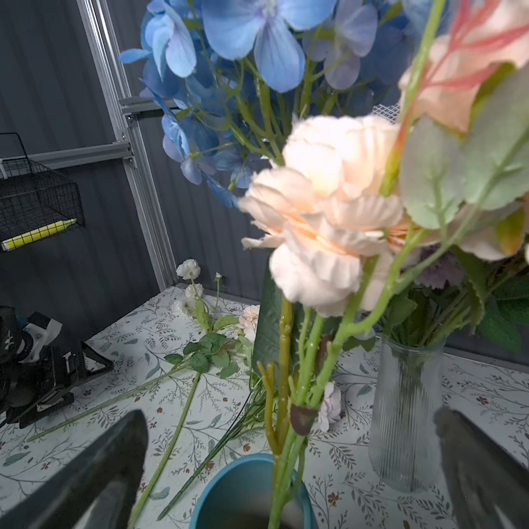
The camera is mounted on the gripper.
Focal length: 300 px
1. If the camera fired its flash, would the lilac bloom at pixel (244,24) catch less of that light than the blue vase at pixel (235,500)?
no
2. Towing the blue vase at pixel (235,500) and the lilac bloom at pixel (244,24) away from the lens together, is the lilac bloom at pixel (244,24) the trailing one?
yes
